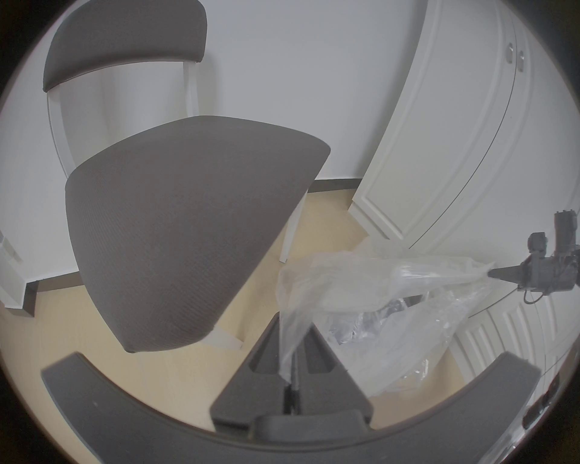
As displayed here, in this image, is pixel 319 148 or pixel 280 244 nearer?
pixel 319 148

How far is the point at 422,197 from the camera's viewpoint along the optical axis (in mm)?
498

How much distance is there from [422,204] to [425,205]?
1.4 centimetres

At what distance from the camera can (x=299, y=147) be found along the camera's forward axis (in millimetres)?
224

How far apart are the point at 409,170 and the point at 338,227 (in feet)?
1.41

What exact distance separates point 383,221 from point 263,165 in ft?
2.35

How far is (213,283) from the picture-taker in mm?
73

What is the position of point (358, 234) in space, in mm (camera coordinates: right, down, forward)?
(361, 13, 785)

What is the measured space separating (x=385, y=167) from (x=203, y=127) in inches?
28.11

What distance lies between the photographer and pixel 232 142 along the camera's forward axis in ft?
0.64

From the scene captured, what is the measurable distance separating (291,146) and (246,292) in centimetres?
44.9

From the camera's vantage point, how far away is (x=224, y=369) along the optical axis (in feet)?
1.05

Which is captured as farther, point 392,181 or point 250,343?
point 392,181

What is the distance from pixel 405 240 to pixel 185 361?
91.6 cm

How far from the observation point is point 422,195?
49.6 centimetres

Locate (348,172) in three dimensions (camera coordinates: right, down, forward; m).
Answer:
(0.389, -0.395, 0.964)

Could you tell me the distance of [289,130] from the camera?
28.3cm

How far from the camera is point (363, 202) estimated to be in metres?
0.78

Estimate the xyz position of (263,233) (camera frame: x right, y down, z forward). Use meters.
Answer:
(-0.018, 0.001, 0.106)

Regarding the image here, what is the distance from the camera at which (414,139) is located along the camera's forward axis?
0.46 metres

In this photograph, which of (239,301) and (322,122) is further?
(322,122)

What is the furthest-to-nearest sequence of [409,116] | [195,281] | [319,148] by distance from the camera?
[409,116] > [319,148] > [195,281]

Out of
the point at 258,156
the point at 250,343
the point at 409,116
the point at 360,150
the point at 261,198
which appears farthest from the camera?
the point at 360,150
